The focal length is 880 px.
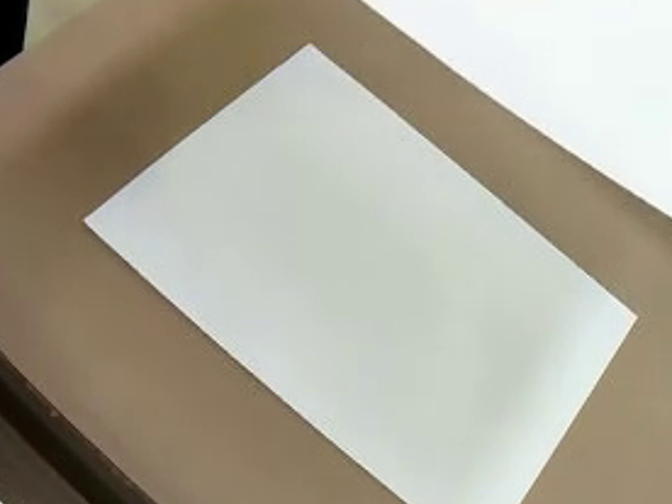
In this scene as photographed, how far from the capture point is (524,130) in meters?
0.62

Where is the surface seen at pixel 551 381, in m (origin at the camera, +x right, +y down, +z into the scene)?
(0.133, 0.080, 0.532)

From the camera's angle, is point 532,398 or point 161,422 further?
point 532,398

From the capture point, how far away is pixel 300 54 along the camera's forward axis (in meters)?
0.60

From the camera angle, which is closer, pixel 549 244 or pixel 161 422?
pixel 161 422

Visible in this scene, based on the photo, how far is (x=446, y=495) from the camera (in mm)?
477

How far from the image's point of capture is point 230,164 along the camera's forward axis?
542 mm

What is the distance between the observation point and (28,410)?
0.42m

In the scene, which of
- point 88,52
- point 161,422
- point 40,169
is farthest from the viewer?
point 88,52

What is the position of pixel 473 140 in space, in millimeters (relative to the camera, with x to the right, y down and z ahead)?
(95, -78, 606)

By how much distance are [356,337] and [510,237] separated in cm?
13.6

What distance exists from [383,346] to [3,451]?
223 millimetres

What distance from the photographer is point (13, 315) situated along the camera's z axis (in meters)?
0.46

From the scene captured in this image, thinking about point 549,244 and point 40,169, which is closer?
point 40,169

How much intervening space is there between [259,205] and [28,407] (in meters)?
0.19

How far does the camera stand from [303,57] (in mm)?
598

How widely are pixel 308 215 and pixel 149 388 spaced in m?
0.15

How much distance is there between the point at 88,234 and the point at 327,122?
0.577 ft

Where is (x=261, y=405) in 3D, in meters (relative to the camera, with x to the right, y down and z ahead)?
(-0.041, 0.083, 0.474)

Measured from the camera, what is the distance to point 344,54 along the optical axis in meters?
0.61

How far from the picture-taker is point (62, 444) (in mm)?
416

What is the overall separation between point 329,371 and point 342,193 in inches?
4.71

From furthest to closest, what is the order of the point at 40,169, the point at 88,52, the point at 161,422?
the point at 88,52 > the point at 40,169 > the point at 161,422
